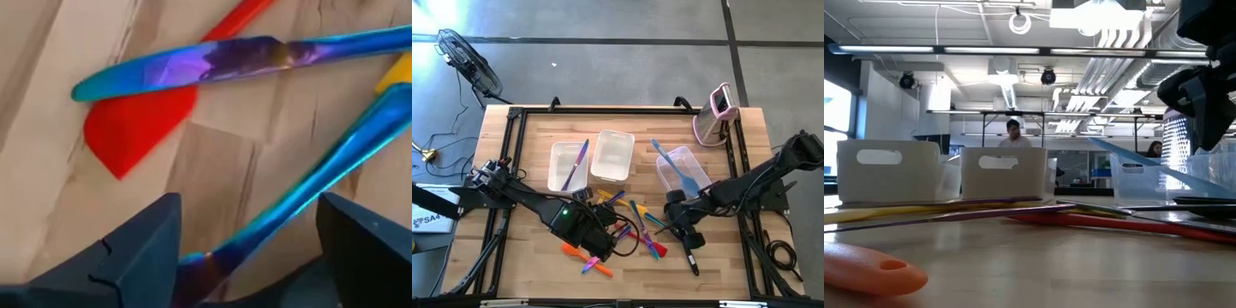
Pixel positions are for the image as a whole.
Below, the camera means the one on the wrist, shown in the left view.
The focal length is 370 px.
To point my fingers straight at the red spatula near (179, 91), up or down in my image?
up

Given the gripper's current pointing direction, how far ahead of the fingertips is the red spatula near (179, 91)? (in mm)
about 85 millimetres

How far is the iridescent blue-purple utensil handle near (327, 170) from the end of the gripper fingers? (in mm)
about 70 millimetres

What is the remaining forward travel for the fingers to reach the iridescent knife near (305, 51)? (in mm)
about 88 millimetres

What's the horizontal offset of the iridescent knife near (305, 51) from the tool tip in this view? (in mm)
right 31 millimetres

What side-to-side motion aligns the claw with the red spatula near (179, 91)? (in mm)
left 31 millimetres

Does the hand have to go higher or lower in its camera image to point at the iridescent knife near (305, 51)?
up

